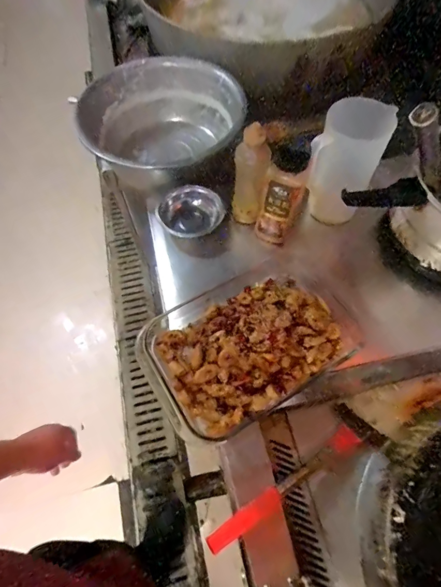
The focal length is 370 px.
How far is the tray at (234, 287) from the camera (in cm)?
67.6
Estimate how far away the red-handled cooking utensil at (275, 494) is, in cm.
59.5
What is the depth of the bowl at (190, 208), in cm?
82.1
